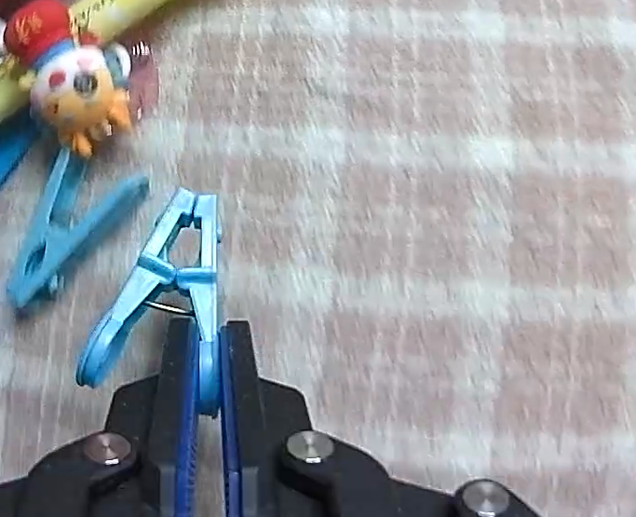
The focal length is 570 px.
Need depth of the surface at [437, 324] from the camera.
I'd say 158 millimetres.
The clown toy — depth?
Looks like 135 millimetres.
